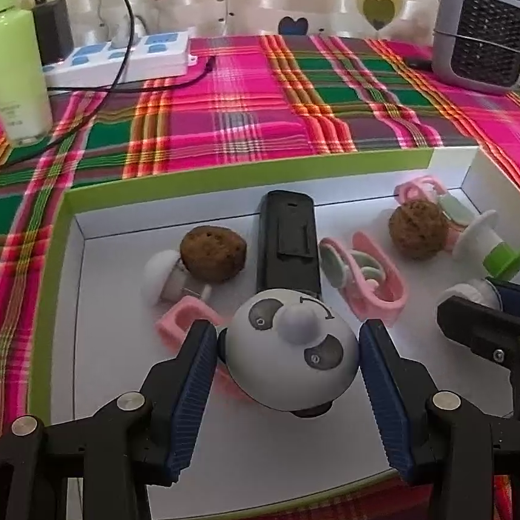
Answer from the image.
(1) If an ultrasonic sensor beside the lens pinged both, which echo would return first: the white egg-shaped panda toy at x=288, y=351 or the pale green bottle at x=6, y=36? Answer in JSON.
Solution: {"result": "the white egg-shaped panda toy"}
(2) If the arm must stay on the far side of the white egg-shaped panda toy from the pale green bottle at x=6, y=36, which side of the white egg-shaped panda toy should it be on, left or right? Answer in JSON.
Solution: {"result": "right"}
(3) Which object has less sideways clearance from the picture's right border, the pale green bottle at x=6, y=36 or the white egg-shaped panda toy? Answer in JSON.
Solution: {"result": "the white egg-shaped panda toy"}
(4) If the photo were flipped upside down, which of the pale green bottle at x=6, y=36 or the white egg-shaped panda toy would end up nearer the top edge? Answer in JSON.
Solution: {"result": "the white egg-shaped panda toy"}
